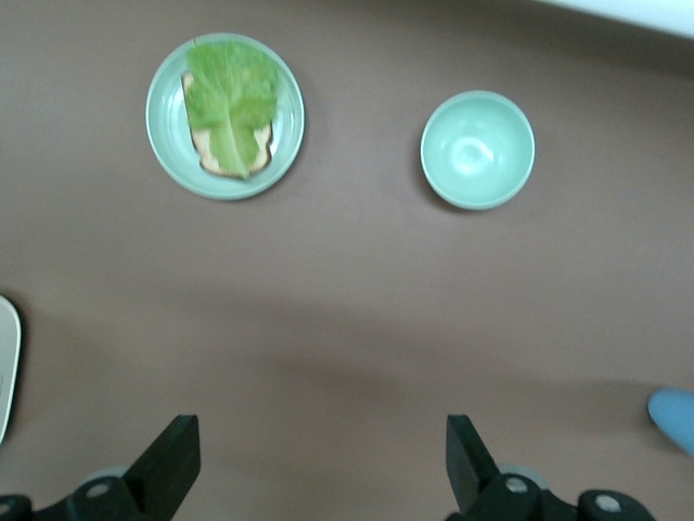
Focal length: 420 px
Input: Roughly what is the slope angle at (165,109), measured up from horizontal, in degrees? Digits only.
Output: 15
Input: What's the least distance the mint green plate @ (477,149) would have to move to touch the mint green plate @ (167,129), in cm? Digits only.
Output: 14.7
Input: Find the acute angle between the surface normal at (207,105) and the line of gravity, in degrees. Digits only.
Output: 15
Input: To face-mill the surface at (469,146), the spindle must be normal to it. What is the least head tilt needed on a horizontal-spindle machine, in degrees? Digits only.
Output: 81
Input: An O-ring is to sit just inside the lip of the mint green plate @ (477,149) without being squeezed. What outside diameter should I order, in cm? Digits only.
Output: 12.6
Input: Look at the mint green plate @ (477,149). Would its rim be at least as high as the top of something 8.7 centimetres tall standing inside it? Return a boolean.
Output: False
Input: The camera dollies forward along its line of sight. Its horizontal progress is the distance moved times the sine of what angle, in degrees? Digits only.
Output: 5
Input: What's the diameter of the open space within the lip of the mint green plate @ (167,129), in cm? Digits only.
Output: 19.1
